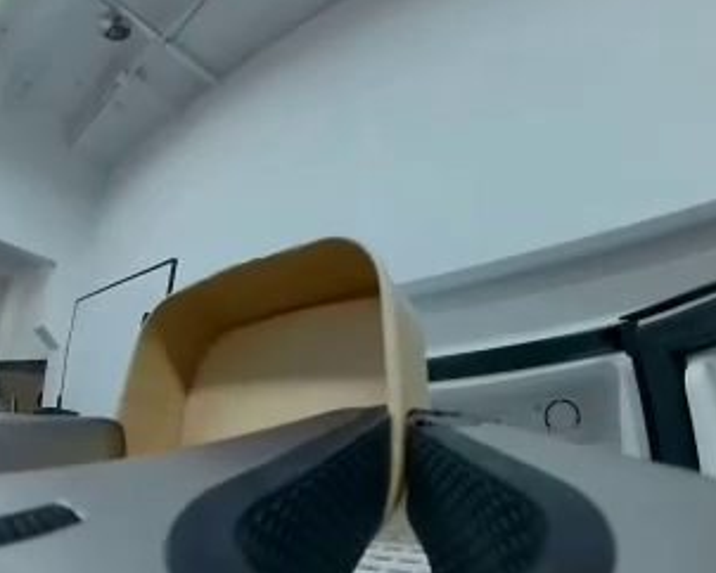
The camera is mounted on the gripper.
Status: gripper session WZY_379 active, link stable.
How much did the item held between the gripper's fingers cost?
Can't tell from the photo.
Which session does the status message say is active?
WZY_379
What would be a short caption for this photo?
Gripper holding a tan container
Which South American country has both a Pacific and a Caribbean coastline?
Colombia has coastlines on both the Pacific Ocean and the Caribbean Sea.
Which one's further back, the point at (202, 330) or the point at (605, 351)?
point at (605, 351)
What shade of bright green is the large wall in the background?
It isn't green; it's pale bluish white.
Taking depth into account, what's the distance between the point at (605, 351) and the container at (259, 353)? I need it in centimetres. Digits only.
25.0
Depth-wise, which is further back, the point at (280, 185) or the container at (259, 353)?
point at (280, 185)
